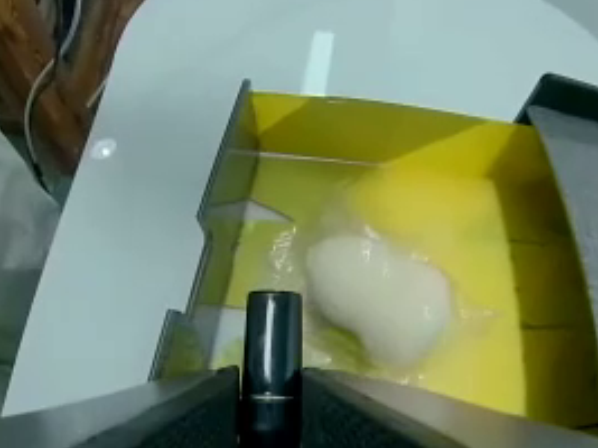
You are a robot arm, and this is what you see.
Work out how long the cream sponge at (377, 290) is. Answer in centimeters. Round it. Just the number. 6
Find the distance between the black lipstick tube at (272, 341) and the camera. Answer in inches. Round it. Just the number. 5
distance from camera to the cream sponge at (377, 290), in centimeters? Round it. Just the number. 11
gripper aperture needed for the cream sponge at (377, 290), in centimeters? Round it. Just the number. 4
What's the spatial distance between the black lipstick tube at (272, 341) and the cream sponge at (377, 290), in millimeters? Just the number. 42
